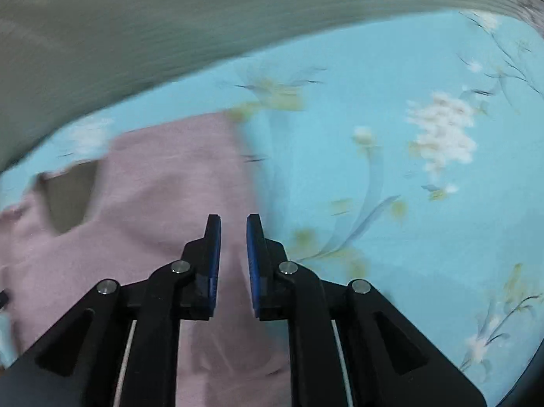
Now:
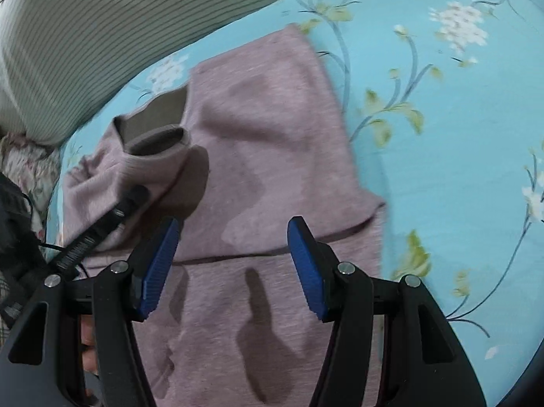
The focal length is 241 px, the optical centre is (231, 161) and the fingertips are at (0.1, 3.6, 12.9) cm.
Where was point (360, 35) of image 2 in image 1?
[310, 136]
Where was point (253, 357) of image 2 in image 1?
out of view
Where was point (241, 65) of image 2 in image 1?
[160, 151]
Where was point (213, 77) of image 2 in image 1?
[130, 158]
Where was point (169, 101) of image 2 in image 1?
[88, 173]
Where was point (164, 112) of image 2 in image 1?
[82, 185]
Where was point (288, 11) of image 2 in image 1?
[225, 82]
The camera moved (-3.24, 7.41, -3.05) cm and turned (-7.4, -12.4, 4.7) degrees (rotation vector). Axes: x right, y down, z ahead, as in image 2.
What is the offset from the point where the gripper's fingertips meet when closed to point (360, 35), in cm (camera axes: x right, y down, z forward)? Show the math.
Same point in image 1: (310, 136)
Lens distortion: too large to triangulate
Estimated depth ~ 17.7 cm
Right of the camera ~ 12.0 cm
Down from the camera ~ -11.8 cm
From the fingertips = (right, down, depth) - fingertips = (12.0, -11.8, 17.7) - (0.1, 3.6, 12.9) = (11.9, -15.4, 4.8) cm
Would closing now pinch that exact spot? no
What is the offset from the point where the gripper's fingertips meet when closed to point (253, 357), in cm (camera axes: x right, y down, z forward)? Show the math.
Same point in image 1: out of view, so can't triangulate
Estimated depth ~ 15.0 cm
Right of the camera ~ 1.8 cm
Down from the camera ~ 16.3 cm
From the fingertips = (right, down, depth) - fingertips = (1.8, 16.3, 15.0) - (0.1, 3.6, 12.9) = (1.7, 12.7, 2.1) cm
Would closing now pinch that exact spot? no
